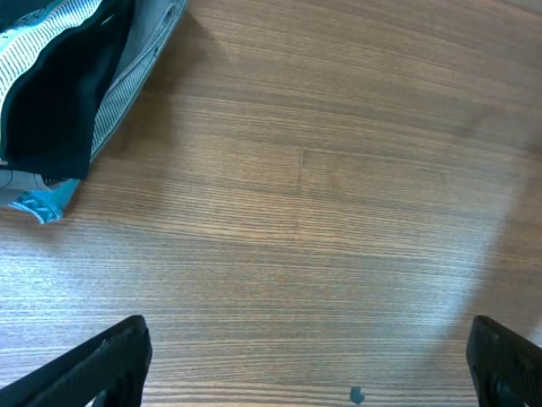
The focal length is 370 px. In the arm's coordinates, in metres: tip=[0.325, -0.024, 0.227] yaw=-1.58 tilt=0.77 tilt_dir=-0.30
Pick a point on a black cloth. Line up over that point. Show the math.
Black cloth: at (54, 96)
Going straight down, the gripper lands at: (236, 315)
Offset right in the image ≈ -0.121 m
Offset up in the image ≈ 0.122 m
Image right, in the arm's axes = (cos(yaw), sin(yaw)) = (cos(-1.58), sin(-1.58)) = (-0.009, -1.000)
Image up, in the arm's axes = (-sin(yaw), cos(yaw)) = (1.000, -0.009)
Move = offset right × image right + offset up × image up = -0.121 × (-0.009, -1.000) + 0.122 × (1.000, -0.009) = (0.123, 0.120) m
New position = tip + move = (0.325, -0.024) + (0.123, 0.120) = (0.448, 0.096) m
Distance to move = √(0.123² + 0.120²) = 0.172 m
Lined up to begin with (within 0.02 m)? 0.172 ≥ 0.02, so no
